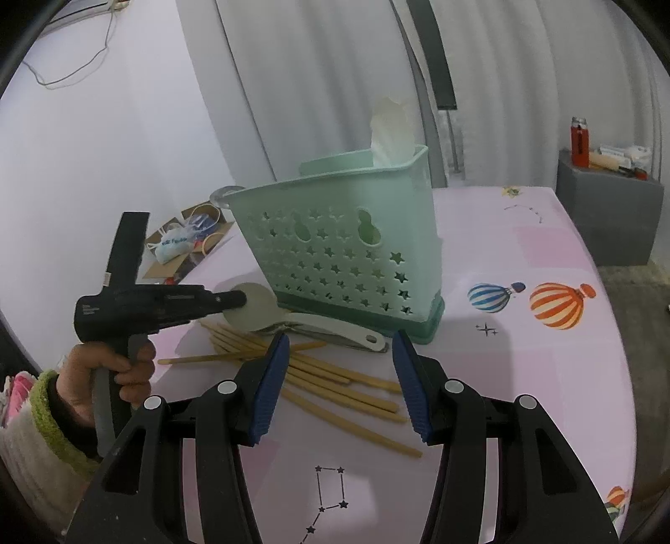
Prompt: which is deeper the metal utensil located at 328,330 or the mint-green perforated utensil caddy located at 347,242
Response: Checking the metal utensil located at 328,330 against the mint-green perforated utensil caddy located at 347,242, the farther from the camera turns out to be the metal utensil.

Prompt: depth of point 225,366
Response: The depth of point 225,366 is 22.4 centimeters.

Prompt: what depth is point 300,428 at
Response: The distance between the lens and point 300,428 is 16.0 centimeters.

Prompt: Point 124,276 or point 551,212, which one's closer?
Response: Looking at point 551,212 and point 124,276, the camera sits closer to point 124,276.

Prompt: Of point 485,157 and the white spoon located at 253,307, which is a longer way from the camera?
Response: Of the pair point 485,157 and the white spoon located at 253,307, the one farther out is point 485,157.

Prompt: Range to point 310,461?
Response: The camera sees point 310,461 at a depth of 13.9 centimeters.

Prompt: Distance, the mint-green perforated utensil caddy located at 347,242 to the white spoon located at 253,307?
Response: The segment joining the mint-green perforated utensil caddy located at 347,242 and the white spoon located at 253,307 has a length of 14.4 centimeters.

Prompt: how far away is point 327,407 from the camera in this shot
Response: The camera depth at point 327,407 is 17.0 centimeters.

